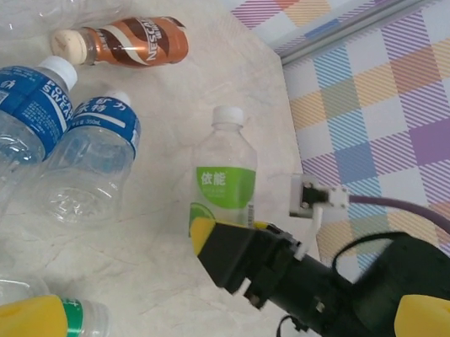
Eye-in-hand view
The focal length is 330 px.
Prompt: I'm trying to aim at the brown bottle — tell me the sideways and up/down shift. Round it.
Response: Left 4 inches, up 2 inches

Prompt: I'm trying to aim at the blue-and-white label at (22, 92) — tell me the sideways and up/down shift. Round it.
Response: Left 6 inches, up 1 inch

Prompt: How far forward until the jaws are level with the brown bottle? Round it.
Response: Approximately 13 inches

